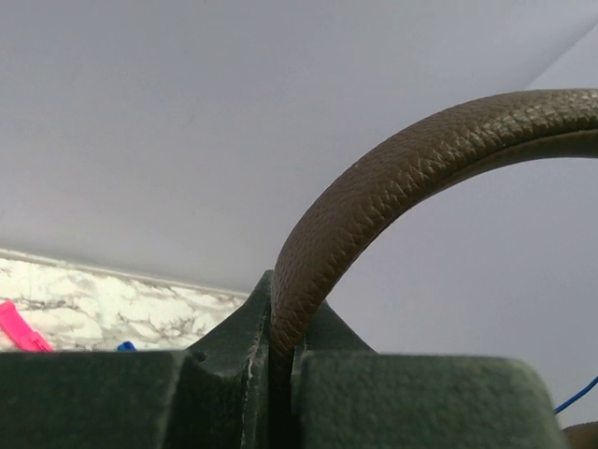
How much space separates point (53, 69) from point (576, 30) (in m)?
0.847

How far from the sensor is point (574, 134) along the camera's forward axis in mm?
77

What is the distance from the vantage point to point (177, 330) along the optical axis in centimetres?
73.0

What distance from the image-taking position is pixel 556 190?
0.728m

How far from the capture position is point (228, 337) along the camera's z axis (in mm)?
85

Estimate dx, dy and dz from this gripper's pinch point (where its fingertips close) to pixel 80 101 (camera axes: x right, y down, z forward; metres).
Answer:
(-0.262, -0.170, 0.348)

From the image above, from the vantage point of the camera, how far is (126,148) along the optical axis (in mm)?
567

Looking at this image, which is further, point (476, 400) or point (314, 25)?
point (314, 25)

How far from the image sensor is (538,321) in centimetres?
69.9

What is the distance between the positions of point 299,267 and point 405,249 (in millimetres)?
857

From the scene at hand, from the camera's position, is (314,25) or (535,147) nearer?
(535,147)

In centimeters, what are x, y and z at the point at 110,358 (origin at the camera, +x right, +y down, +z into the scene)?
(-1.6, 1.1, 3.4)

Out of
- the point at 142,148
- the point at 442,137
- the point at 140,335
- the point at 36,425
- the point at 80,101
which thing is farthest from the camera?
the point at 140,335

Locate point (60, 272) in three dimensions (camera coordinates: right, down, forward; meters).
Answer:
(-0.379, 0.077, 0.648)

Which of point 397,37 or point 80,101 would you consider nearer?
point 80,101

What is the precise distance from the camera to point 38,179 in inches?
21.83

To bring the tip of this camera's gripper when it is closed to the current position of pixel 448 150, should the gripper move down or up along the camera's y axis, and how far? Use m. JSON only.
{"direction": "up", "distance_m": 0.035}

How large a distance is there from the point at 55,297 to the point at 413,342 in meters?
0.663

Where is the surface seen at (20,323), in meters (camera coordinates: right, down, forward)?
(-0.370, 0.131, 0.541)

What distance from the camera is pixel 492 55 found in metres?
0.690

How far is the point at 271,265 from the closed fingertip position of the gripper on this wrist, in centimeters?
76.4

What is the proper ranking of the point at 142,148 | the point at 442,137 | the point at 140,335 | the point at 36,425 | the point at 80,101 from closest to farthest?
the point at 36,425
the point at 442,137
the point at 80,101
the point at 142,148
the point at 140,335

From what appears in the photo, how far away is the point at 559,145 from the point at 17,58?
1.745 ft

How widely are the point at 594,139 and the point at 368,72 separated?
1.918 ft

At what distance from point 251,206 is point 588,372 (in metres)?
0.632

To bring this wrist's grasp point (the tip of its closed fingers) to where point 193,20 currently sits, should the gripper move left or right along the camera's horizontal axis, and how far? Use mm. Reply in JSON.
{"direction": "left", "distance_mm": 119}

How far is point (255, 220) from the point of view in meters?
0.778
